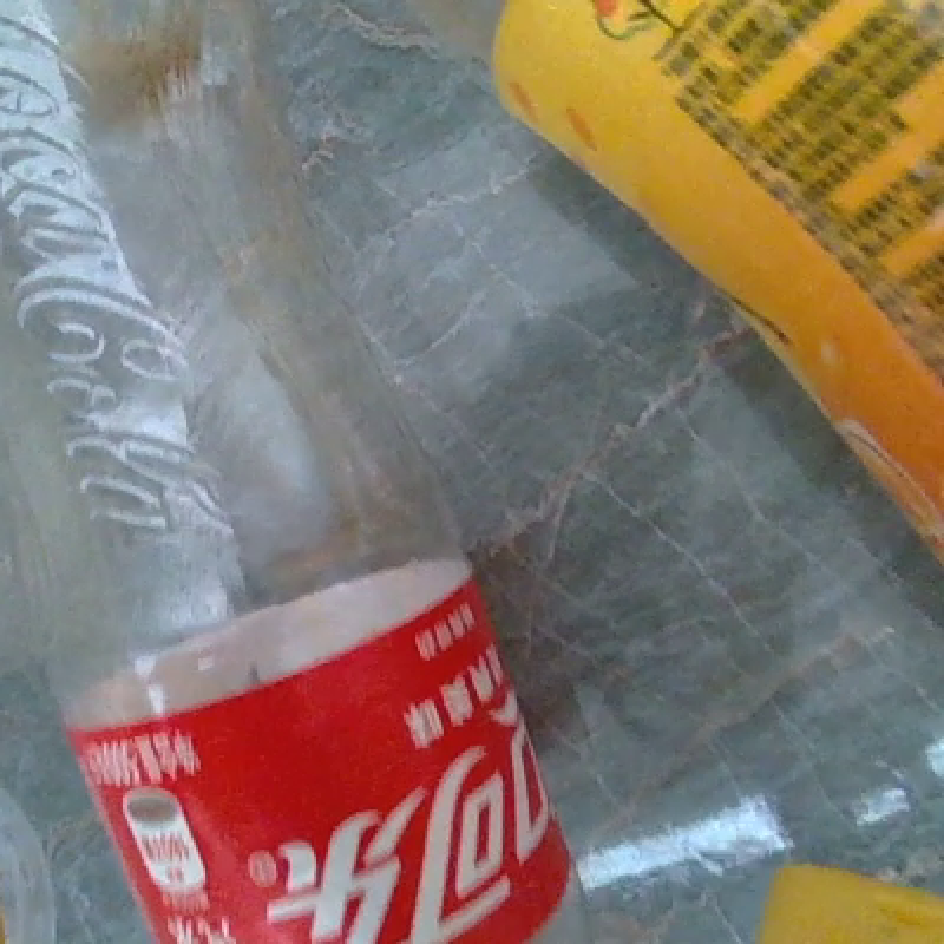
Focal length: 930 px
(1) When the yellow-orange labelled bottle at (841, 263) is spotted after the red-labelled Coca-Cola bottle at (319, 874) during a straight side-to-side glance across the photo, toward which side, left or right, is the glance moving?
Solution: Right.
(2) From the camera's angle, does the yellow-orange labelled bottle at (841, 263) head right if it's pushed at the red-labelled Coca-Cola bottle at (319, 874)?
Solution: No.
